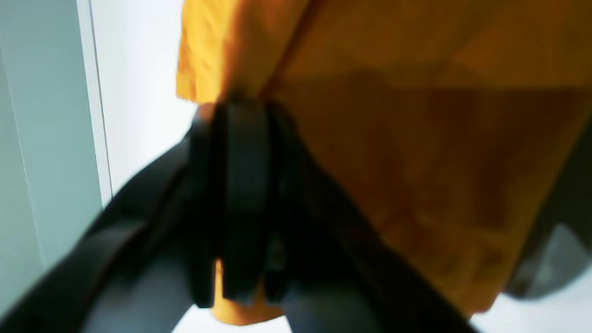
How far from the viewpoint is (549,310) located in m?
0.180

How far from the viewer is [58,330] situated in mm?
57

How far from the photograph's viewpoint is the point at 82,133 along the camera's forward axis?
2.048 ft

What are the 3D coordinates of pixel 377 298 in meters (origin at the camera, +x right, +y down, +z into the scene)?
(0.011, 0.018, 0.068)

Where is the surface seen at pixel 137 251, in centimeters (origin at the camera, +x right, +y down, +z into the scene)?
(-2.6, 1.4, 7.4)

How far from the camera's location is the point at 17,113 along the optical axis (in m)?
0.565

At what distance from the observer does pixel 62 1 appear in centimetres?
55.0

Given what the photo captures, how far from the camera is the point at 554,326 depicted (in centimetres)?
18.0

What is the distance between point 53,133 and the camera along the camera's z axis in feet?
1.972

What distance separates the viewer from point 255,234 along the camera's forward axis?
0.311ft

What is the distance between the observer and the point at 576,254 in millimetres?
167

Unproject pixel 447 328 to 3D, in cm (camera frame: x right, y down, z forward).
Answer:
(2.0, 2.1, 6.5)
